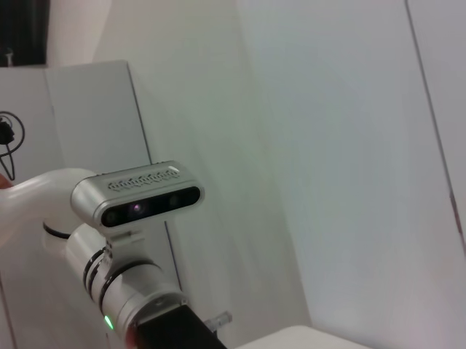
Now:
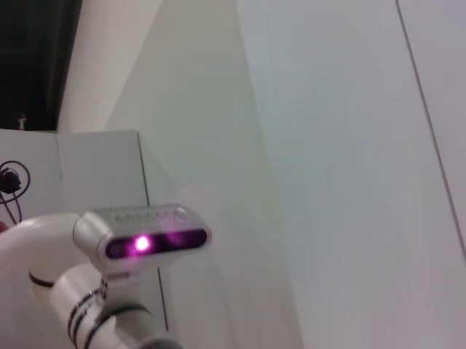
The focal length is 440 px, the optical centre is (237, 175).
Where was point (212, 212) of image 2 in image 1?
[208, 143]
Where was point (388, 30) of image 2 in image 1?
out of view
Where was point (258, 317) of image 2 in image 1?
[258, 240]
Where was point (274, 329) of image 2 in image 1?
[273, 250]
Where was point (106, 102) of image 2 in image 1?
[92, 32]
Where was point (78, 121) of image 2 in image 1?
[66, 54]
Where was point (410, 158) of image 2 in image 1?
[397, 81]
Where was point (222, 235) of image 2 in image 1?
[219, 165]
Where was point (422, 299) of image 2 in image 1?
[408, 218]
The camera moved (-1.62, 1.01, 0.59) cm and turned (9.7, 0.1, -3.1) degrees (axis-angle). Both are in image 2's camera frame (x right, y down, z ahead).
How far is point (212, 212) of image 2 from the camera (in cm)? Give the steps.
In image 1: (208, 143)
Lens distortion: small
Without the rotation = (208, 143) rotated by (-9.7, -0.1, 3.1) degrees = (207, 216)
Parallax in x = 207 − 212 = -5 px, too small to triangulate
Depth ≈ 134.9 cm
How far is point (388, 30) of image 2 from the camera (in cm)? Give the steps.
In image 1: out of view, so can't triangulate
Depth ≈ 59.7 cm
